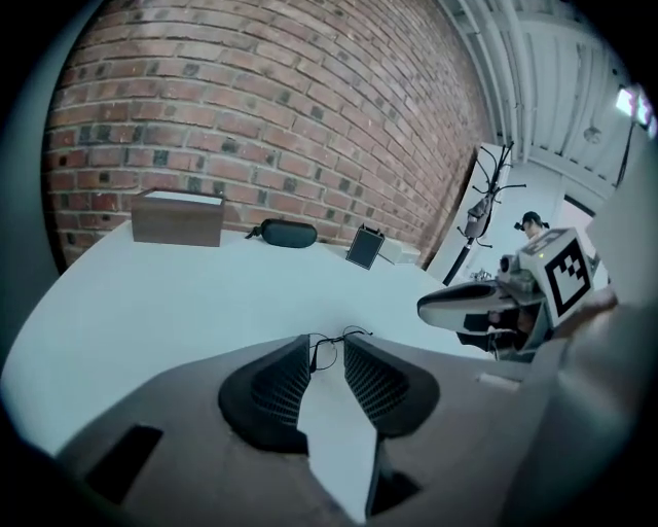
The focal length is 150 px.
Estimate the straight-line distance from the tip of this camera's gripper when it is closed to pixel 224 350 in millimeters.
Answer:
140

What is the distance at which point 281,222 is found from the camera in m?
0.404

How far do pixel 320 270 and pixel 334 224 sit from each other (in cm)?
27.0

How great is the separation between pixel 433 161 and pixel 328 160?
2.296 ft

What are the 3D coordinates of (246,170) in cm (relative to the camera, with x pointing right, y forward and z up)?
(-22.4, 35.2, 24.1)

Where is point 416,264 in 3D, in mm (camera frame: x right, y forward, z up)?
(766, 1264, -33)

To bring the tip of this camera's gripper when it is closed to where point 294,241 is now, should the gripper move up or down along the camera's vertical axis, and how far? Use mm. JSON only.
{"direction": "up", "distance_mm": 107}

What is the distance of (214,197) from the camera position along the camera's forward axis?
33.5 cm

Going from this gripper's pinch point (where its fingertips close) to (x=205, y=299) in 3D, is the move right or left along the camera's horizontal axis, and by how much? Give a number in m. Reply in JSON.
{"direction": "left", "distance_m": 0.189}

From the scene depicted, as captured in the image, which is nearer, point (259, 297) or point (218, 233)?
point (259, 297)

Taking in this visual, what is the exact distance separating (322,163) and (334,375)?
1.752ft

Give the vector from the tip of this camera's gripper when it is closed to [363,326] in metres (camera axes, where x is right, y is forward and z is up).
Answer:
(0.052, 0.152, -0.066)

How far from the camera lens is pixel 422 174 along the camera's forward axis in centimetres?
71.6

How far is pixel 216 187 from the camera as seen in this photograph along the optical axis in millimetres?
334

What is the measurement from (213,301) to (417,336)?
382 mm

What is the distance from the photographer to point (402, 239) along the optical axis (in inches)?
36.36

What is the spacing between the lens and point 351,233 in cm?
66.9

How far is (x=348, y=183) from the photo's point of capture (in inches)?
21.04

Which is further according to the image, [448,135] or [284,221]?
[448,135]

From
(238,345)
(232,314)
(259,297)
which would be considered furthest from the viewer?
(259,297)

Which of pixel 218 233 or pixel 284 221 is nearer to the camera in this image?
pixel 218 233

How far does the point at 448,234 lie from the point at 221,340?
61.70 inches

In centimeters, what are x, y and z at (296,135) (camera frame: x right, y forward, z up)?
(-9.4, 36.5, 35.4)

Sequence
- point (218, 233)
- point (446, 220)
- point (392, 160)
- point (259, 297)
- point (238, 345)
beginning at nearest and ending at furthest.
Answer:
point (238, 345)
point (259, 297)
point (218, 233)
point (392, 160)
point (446, 220)

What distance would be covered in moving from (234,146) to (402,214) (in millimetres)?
811

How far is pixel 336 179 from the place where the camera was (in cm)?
50.2

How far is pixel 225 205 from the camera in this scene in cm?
36.9
